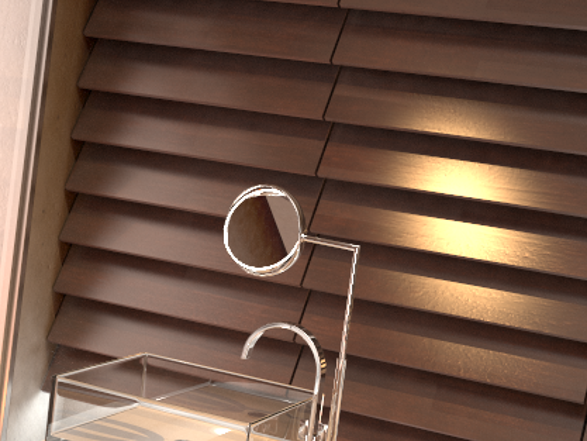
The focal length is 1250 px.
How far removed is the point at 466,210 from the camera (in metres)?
4.06

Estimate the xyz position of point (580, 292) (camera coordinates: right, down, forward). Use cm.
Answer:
(90, 22, 392)

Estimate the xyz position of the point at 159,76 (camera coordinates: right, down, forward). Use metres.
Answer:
(-0.48, -0.51, 4.44)

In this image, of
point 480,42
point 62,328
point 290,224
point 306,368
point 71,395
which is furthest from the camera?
point 62,328

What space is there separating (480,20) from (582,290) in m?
0.91

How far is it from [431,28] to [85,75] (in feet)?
4.28

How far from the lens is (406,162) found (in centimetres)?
410

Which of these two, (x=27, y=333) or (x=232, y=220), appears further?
(x=27, y=333)

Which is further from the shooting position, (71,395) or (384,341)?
(384,341)

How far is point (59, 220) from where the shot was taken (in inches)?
181

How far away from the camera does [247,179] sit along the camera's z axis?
4.36m

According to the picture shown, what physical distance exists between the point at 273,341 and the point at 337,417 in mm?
1959

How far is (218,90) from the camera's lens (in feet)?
14.2

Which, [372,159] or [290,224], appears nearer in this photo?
[290,224]

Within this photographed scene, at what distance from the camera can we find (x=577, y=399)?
3857mm

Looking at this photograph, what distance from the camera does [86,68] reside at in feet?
15.0

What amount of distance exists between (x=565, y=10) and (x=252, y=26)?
1.08m

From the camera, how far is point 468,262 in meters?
4.08

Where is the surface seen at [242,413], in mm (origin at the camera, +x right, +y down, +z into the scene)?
(-102, 386, 2510)

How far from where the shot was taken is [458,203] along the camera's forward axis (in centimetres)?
408

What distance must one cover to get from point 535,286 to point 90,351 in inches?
64.7

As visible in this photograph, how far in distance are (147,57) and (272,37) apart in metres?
0.52

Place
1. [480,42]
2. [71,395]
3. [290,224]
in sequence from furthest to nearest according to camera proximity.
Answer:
[480,42], [290,224], [71,395]
